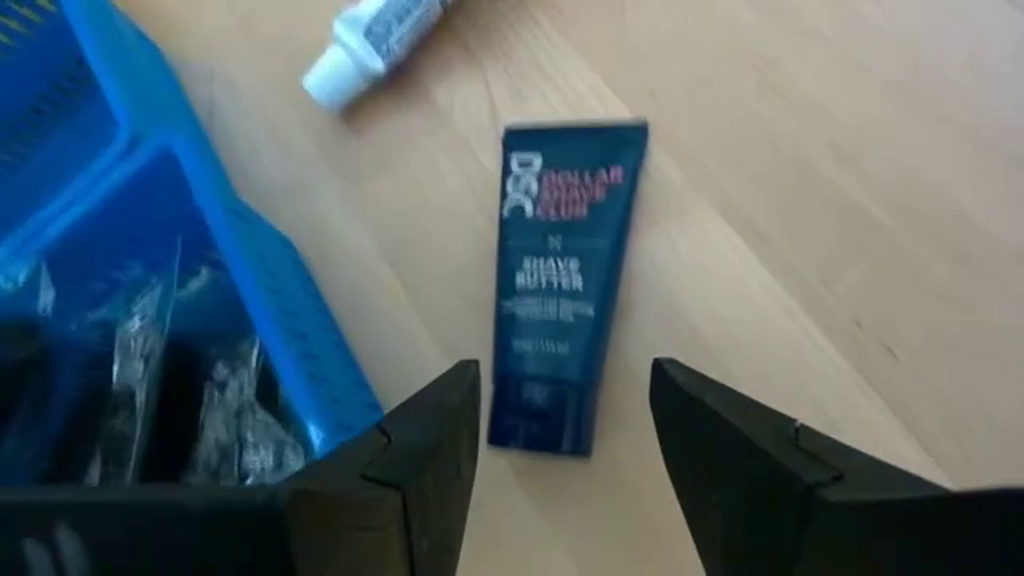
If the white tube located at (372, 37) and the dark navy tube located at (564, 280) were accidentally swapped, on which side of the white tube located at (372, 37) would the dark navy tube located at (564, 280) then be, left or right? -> Left.
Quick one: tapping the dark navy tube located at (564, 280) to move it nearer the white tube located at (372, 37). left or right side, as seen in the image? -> Right.
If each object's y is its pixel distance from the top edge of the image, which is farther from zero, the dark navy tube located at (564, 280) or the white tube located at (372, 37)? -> The dark navy tube.
